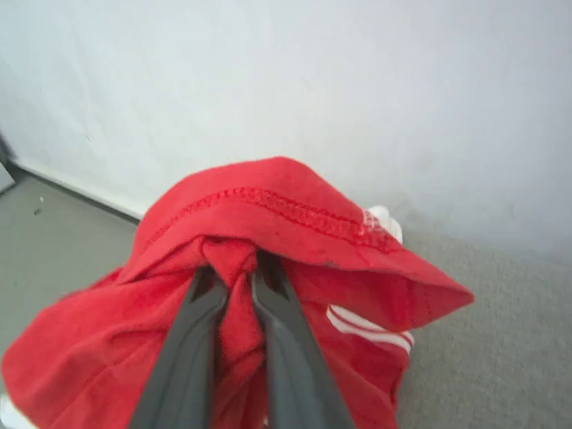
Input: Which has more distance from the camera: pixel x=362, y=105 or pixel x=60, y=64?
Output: Pixel x=60, y=64, by depth.
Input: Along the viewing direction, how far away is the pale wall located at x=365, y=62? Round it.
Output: Roughly 32 centimetres from the viewpoint.
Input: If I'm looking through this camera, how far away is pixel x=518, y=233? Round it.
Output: Estimated at 36 centimetres.
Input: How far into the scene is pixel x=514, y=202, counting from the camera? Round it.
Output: Around 34 centimetres.
